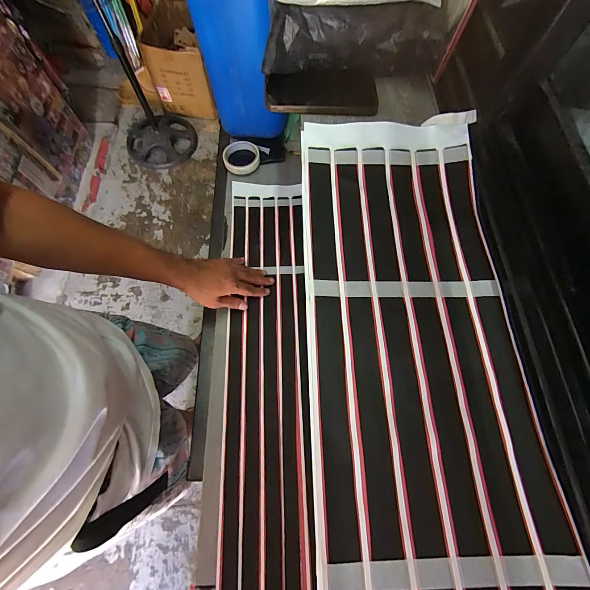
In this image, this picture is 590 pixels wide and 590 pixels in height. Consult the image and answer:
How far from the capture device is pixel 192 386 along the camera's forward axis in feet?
4.316

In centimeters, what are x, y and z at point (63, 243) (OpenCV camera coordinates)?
(-30.0, -6.6, 39.1)

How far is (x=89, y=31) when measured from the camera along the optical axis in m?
1.927

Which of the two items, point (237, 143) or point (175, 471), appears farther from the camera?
point (237, 143)

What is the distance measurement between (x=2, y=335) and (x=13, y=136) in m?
1.510

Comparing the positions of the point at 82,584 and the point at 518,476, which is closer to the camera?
the point at 518,476

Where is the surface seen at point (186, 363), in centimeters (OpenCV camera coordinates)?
(-26.3, 16.6, 72.9)

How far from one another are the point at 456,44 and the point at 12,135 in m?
1.659

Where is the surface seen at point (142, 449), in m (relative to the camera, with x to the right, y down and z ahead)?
(-0.227, 0.230, 0.448)

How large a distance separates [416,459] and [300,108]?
0.469 m

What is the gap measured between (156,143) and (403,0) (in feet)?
6.025

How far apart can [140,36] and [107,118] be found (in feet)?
1.931

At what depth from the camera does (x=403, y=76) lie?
0.463m

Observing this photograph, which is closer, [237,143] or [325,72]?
[325,72]

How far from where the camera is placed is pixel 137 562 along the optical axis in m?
1.089

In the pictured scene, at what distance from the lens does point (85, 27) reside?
6.181 ft

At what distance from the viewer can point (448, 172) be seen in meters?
0.390

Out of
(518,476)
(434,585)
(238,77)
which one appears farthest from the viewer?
(238,77)

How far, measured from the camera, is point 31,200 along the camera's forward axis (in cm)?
35.4

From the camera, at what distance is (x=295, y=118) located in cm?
68.8

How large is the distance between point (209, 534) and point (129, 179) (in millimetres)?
1863

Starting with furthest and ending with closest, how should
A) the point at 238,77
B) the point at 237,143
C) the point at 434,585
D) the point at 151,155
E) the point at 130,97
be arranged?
the point at 130,97 > the point at 151,155 > the point at 237,143 > the point at 238,77 > the point at 434,585

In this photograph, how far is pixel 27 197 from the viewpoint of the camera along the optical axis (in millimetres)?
351
